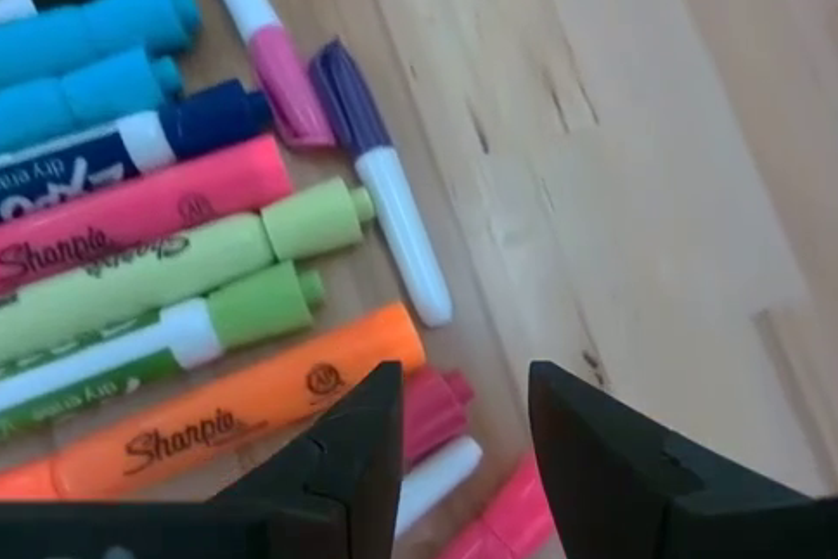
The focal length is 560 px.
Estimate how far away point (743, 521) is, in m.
0.047
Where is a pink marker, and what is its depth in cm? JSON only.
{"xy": [231, 182], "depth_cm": 14.7}
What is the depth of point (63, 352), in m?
0.135
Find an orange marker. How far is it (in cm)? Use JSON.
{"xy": [135, 454], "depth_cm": 13.5}
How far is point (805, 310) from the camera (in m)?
0.171
